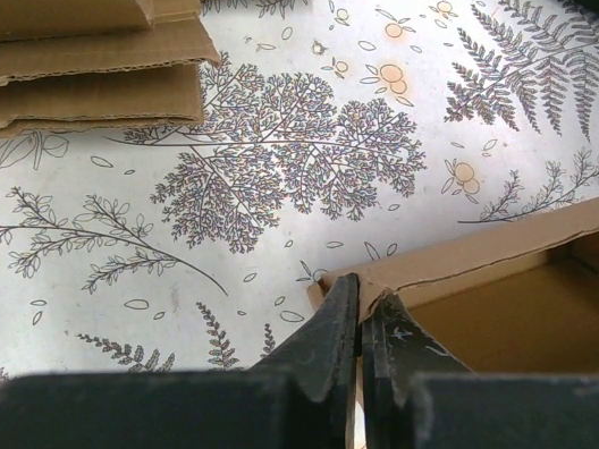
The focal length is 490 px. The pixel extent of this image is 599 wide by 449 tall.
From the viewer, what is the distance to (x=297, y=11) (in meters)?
0.236

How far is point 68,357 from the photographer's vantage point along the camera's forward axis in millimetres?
193

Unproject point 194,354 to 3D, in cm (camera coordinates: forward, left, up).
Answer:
(19.8, 4.0, -5.1)

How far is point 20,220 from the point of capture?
20.2 cm

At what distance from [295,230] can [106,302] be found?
78 mm

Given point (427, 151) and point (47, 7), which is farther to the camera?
point (427, 151)

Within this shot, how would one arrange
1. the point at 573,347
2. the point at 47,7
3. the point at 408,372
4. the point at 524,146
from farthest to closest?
the point at 524,146 → the point at 573,347 → the point at 47,7 → the point at 408,372

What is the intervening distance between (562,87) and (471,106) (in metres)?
0.058

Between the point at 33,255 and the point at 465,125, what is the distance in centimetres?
19.4

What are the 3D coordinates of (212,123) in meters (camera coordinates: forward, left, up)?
(0.219, 0.036, 0.044)

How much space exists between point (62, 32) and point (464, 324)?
0.184m

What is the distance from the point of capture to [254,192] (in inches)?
8.44

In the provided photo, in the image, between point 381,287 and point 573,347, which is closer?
point 381,287

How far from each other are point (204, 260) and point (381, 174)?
8.6 cm

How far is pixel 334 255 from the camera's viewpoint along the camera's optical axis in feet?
0.696

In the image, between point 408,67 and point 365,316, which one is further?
point 408,67

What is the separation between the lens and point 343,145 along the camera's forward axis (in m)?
0.224

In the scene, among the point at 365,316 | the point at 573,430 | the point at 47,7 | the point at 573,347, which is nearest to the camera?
the point at 573,430

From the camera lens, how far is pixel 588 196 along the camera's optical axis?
0.234 meters

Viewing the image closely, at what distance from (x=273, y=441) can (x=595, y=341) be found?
190 millimetres

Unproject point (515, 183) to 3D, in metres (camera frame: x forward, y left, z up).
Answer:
(0.230, -0.108, 0.021)

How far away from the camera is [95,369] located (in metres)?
0.193

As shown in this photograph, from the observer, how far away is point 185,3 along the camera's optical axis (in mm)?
211
